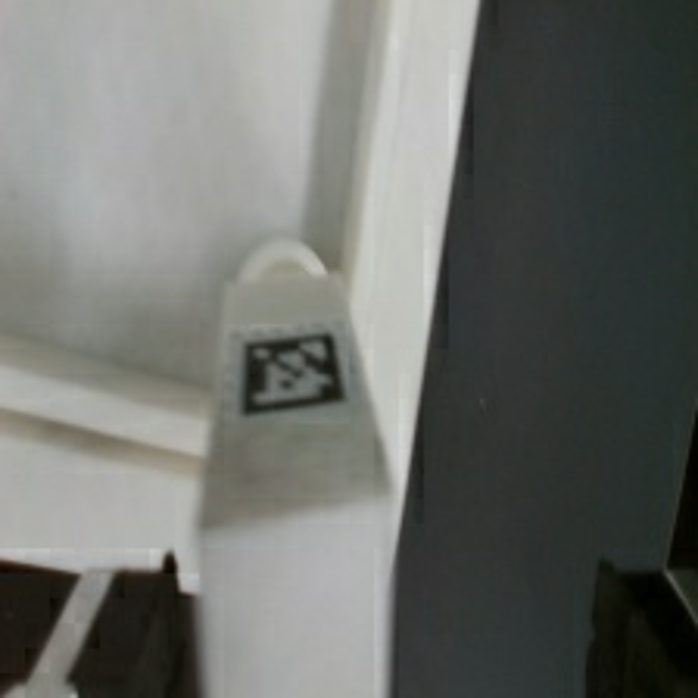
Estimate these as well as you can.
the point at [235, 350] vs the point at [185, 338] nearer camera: the point at [235, 350]
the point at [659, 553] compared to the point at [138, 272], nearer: the point at [138, 272]
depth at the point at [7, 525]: 5.6 in
